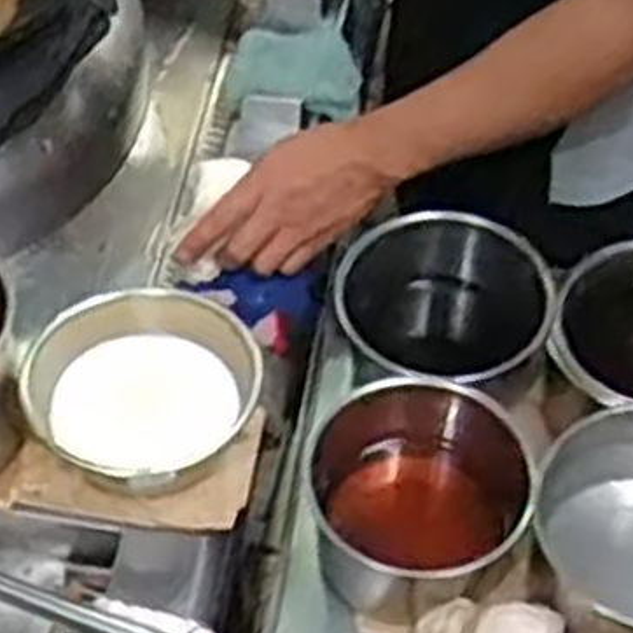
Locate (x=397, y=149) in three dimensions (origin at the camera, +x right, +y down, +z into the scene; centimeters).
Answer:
(6.0, -12.5, 104.1)

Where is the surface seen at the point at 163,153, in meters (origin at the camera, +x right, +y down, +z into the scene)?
(-0.151, -0.159, 1.325)

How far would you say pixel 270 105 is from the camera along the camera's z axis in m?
1.153

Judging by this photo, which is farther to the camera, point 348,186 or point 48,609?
point 348,186

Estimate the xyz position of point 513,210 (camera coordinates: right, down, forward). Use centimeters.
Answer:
(16.7, -8.9, 118.0)

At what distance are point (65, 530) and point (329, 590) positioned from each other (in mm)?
208

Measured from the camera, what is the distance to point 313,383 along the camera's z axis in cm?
110.7

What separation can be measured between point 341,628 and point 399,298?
28.9 centimetres

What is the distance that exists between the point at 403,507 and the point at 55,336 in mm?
288

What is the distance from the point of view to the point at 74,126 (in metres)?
1.206

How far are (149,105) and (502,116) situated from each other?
0.415 metres

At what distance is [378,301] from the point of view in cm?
111.3

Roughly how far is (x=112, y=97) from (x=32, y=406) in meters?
0.394

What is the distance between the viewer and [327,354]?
1.093 metres

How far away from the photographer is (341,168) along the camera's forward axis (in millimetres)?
1042

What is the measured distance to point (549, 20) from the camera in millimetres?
947

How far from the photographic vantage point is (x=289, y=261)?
107.0 cm

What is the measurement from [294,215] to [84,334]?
0.193 meters

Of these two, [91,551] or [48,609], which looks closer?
[48,609]

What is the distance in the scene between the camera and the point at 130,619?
0.885m
